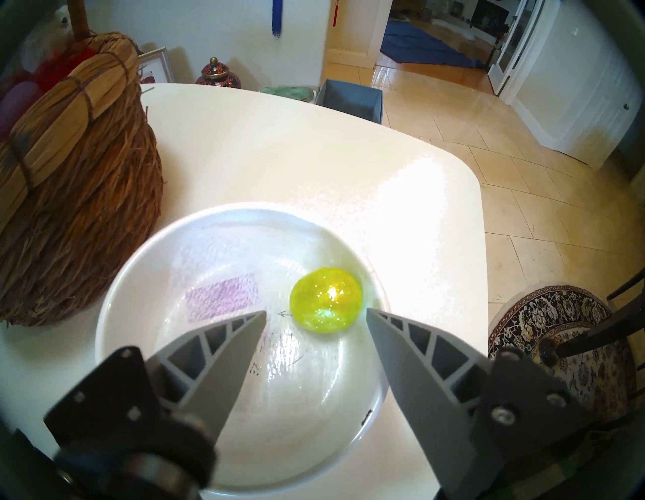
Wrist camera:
Width of the yellow-green egg please. (Unit: centimeters) Answer: 3.9
